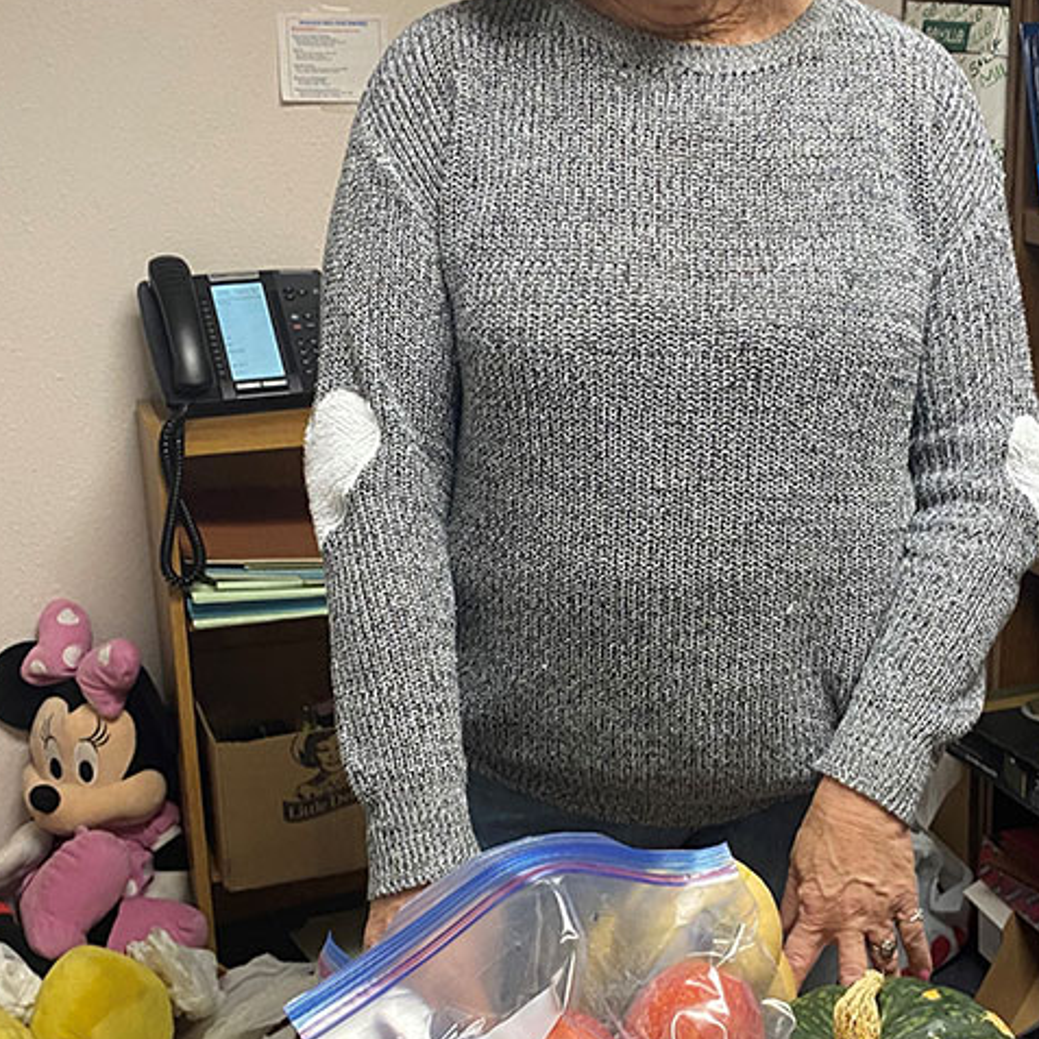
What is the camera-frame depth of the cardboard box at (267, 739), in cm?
234.6
